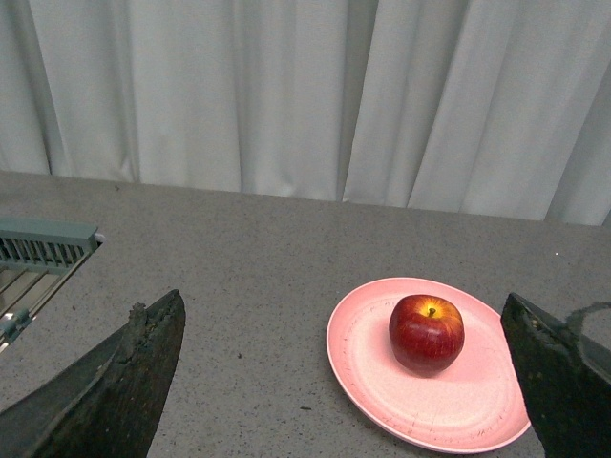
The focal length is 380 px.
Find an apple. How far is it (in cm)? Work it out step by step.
Position in the image: (427, 332)
Endpoints: (424, 295), (429, 372)
Apparent span = sqrt((429 - 424)**2 + (372 - 295)**2) = 77 px
Physical span ~ 7.9 cm
Depth = focal length * physical span / apparent span = 380 * 7.9 / 77 = 39.0 cm
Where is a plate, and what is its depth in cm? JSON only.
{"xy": [449, 411], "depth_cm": 37.7}
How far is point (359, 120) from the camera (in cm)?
64.9
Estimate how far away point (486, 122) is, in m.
0.646
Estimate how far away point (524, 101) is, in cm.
61.8
